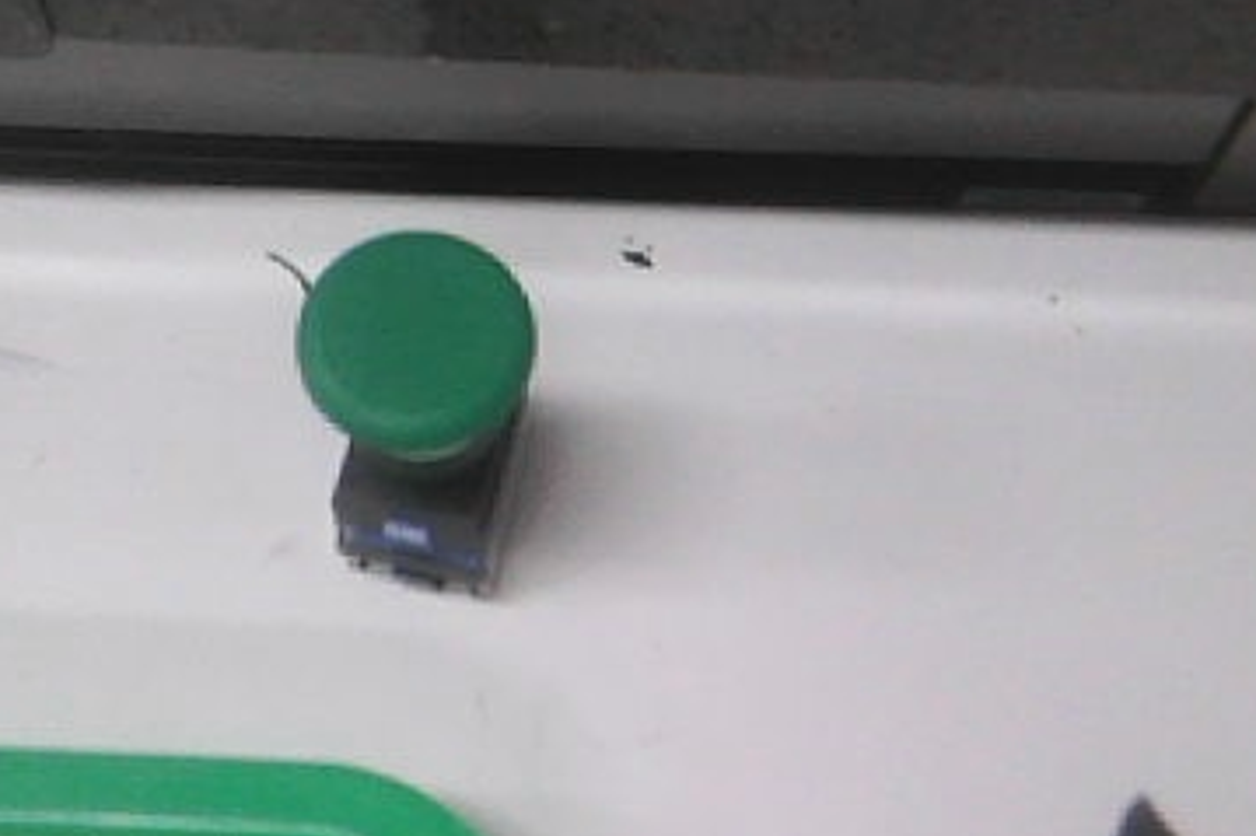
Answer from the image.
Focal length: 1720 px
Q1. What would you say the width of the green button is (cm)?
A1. About 3.7 centimetres

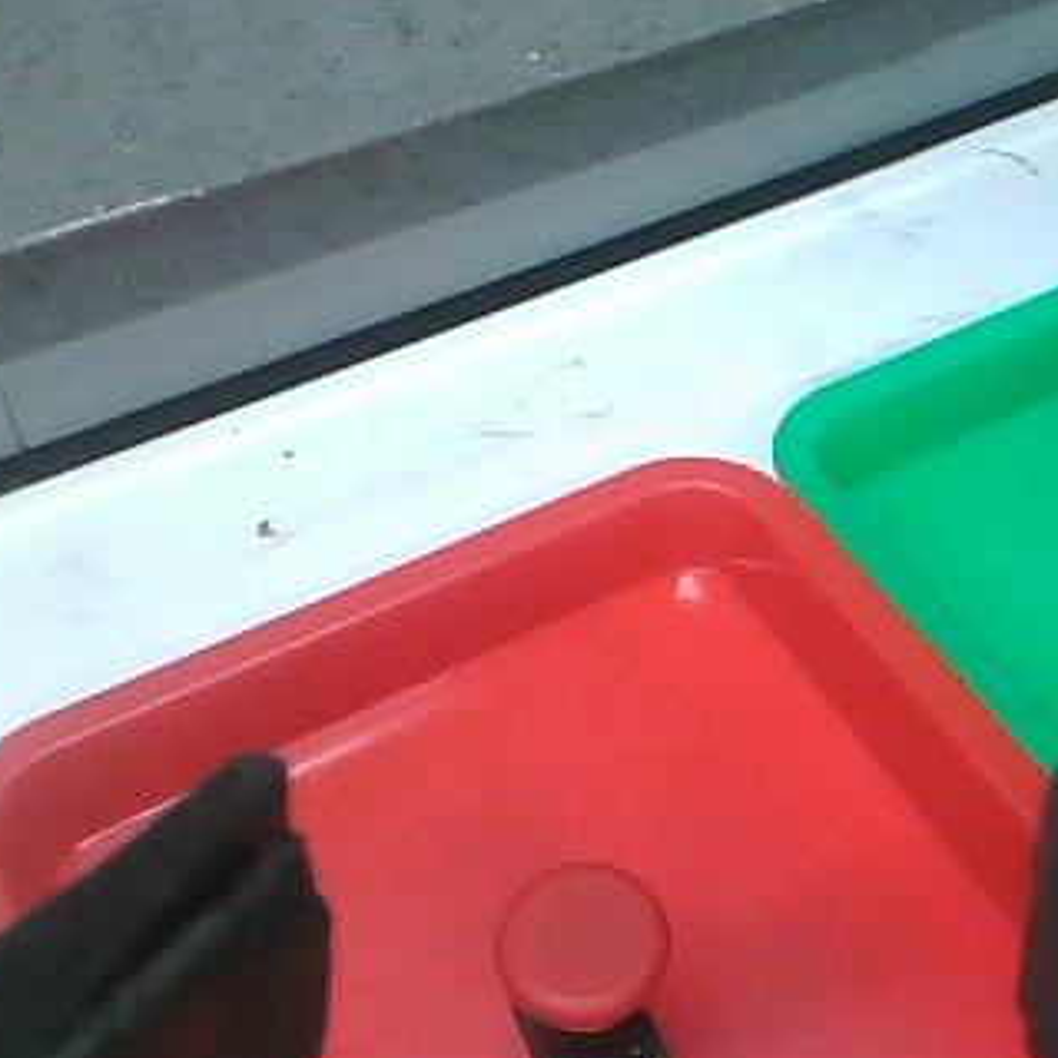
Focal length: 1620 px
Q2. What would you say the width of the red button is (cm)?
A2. About 3.6 centimetres

